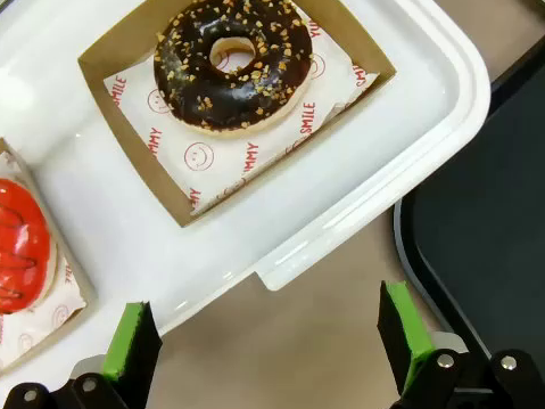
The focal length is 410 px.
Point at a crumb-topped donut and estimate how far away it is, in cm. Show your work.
Pixel: (215, 101)
Edges: (158, 85), (309, 38)
Apparent span = sqrt((309 - 158)**2 + (85 - 38)**2) = 158 px
Physical span ~ 8.8 cm
Distance from the camera = focal length * physical span / apparent span = 410 * 8.8 / 158 = 22.8 cm
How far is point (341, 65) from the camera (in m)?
0.234
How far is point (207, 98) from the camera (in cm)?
21.4
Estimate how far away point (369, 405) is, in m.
0.220
